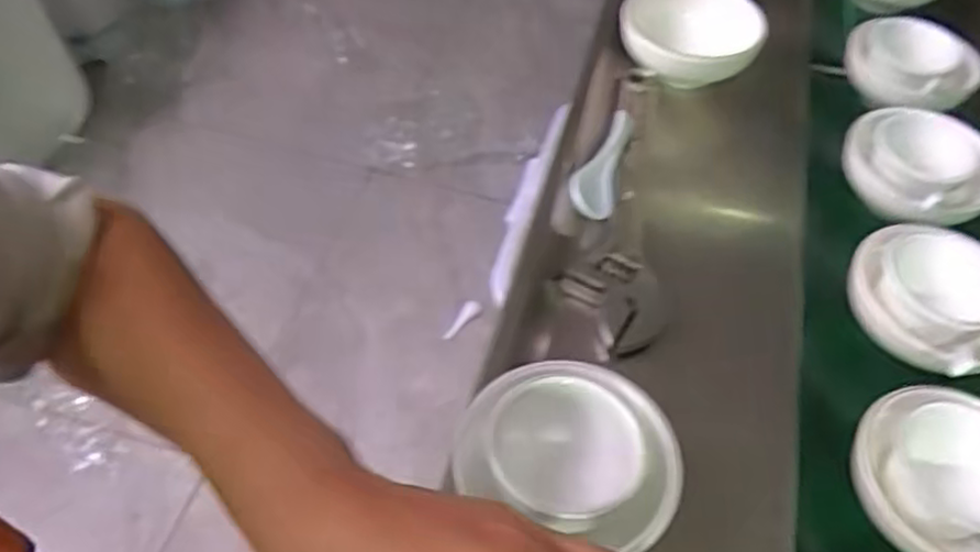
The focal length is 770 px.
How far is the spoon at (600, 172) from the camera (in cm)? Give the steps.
Edges: (618, 110), (591, 220)
True span across the line of sight ≈ 8.7 cm
Apparent span = sqrt((618 - 591)^2 + (220 - 110)^2) = 113 px
Distance = focal length * true span / apparent span = 770 * 8.7 / 113 = 59.3 cm
